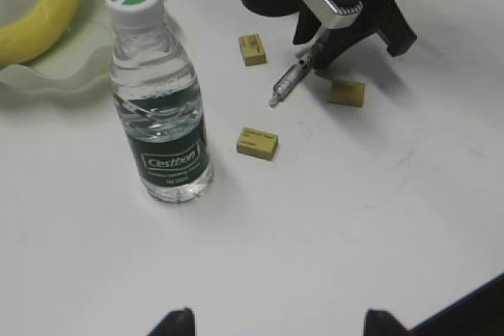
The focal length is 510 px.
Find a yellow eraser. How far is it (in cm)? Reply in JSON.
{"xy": [259, 144], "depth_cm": 43.5}
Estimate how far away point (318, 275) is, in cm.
37.8
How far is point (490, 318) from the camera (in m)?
1.10
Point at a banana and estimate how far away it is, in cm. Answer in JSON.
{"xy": [18, 42], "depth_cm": 48.3}
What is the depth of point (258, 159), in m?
0.44
